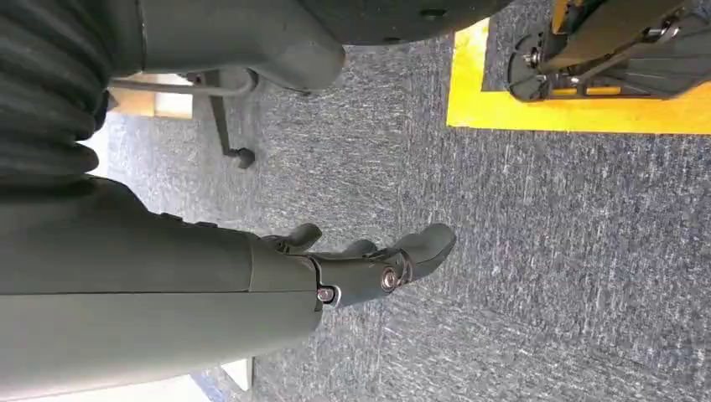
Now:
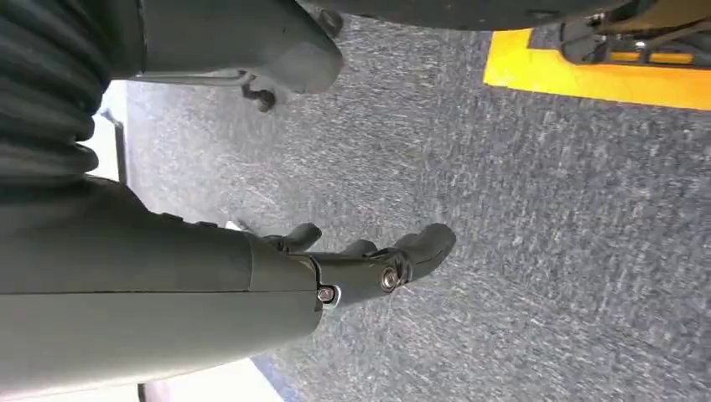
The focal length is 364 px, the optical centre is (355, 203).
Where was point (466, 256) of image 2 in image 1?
[449, 292]
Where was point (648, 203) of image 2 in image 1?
[609, 222]
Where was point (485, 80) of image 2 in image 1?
[448, 122]
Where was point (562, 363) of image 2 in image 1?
[556, 393]
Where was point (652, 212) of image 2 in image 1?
[614, 229]
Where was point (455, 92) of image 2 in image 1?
[422, 135]
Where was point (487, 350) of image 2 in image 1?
[481, 389]
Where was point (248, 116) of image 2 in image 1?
[229, 174]
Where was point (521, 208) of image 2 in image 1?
[495, 238]
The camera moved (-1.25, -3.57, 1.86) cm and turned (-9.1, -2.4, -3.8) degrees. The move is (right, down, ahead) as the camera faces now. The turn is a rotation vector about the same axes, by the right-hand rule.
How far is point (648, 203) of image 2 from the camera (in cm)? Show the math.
Same point in image 1: (609, 222)
Lens distortion: small
With the camera's turn undone = (609, 222) rotated by (9.1, 2.4, 3.8) degrees = (633, 182)
Disparity in y = 182 - 203 = -21 px
Pixels from centre = 182 - 203 = -21 px
Depth = (focal length * move down - pixels from centre * move ahead) / disparity = (364 * (-3.57) - (-21) * 1.86) / (-21) = (-1299.48 - (-39.06)) / (-21) = -1260.42 / (-21) = 60.0 cm
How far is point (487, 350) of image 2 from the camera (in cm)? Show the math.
Same point in image 1: (481, 389)
Lens distortion: small
With the camera's turn undone = (481, 389) rotated by (9.1, 2.4, 3.8) degrees = (479, 331)
Disparity in y = 331 - 350 = -19 px
Pixels from centre = 331 - 203 = 128 px
Depth = (focal length * move down - pixels from centre * move ahead) / disparity = (364 * (-3.57) - 128 * 1.86) / (-19) = (-1299.48 - 238.08) / (-19) = -1537.56 / (-19) = 80.9 cm
